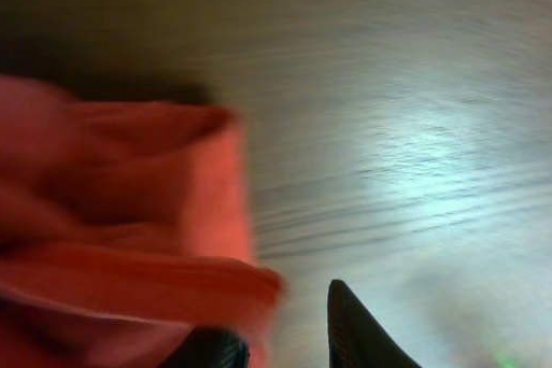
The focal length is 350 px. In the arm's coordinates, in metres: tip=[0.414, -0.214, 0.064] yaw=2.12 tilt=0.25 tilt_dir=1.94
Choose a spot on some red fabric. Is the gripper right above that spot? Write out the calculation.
Red fabric: pixel (95, 185)
Going straight down, the gripper lands at: (251, 175)
Error right in the image ≈ -0.059 m
Error up in the image ≈ 0.011 m (measured in the arm's xy plane; from this camera angle, the point appears below the landing spot)
Image right, in the arm's axes = (cos(yaw), sin(yaw)) = (cos(2.12), sin(2.12)) = (-0.522, 0.853)
Image up, in the arm's axes = (-sin(yaw), cos(yaw)) = (-0.853, -0.522)
Move = error right · image right + error up · image up = -0.059 · (-0.522, 0.853) + 0.011 · (-0.853, -0.522) = (0.021, -0.056) m
New position = tip + move = (0.414, -0.214) + (0.021, -0.056) = (0.435, -0.270) m
Distance to move = √(0.021² + (-0.056)²) = 0.060 m
Lined up (within 0.02 m)? 0.060 ≥ 0.02, so no
